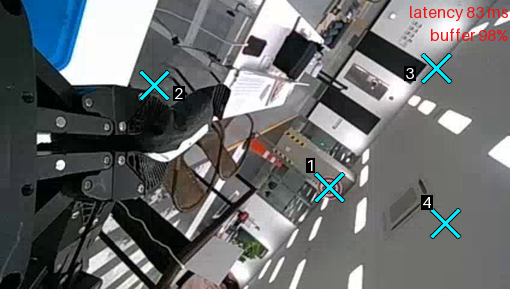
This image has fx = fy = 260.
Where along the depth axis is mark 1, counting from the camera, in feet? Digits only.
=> 17.0
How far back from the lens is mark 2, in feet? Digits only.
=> 6.1
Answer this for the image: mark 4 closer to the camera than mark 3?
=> Yes.
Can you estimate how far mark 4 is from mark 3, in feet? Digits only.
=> 21.6
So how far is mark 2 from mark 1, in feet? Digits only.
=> 13.8
